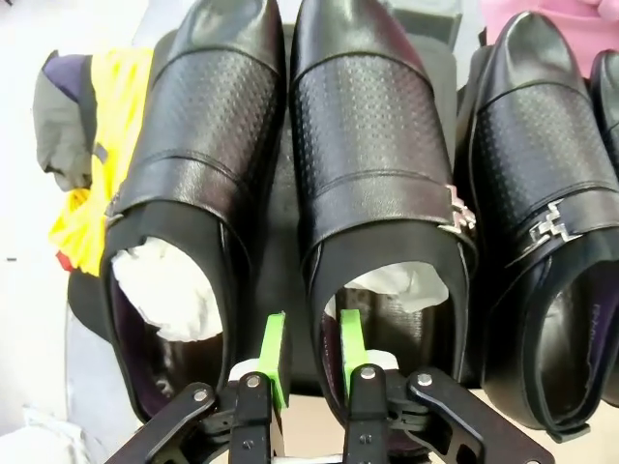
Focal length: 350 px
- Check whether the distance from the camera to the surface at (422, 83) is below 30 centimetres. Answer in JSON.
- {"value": true}
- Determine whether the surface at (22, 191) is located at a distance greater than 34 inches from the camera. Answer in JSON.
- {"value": true}
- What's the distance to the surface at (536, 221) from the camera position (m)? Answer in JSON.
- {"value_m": 0.154}
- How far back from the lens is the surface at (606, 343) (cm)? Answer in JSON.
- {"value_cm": 14.6}
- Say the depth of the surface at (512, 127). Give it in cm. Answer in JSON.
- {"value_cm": 17.5}
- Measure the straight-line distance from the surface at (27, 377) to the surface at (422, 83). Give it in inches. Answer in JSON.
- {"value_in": 74.6}
